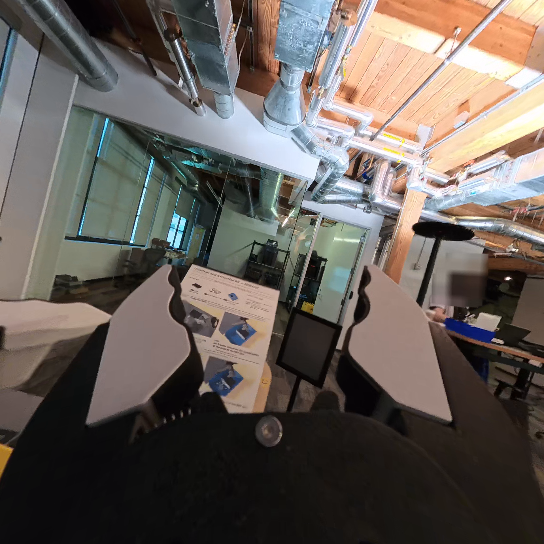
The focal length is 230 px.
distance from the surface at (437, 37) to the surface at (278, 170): 5.5 ft.
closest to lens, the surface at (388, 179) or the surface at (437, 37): The surface at (437, 37).
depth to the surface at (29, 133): 8.1 ft.
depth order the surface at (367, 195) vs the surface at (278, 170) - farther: The surface at (367, 195).
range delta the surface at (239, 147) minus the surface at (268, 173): -4.4 ft.
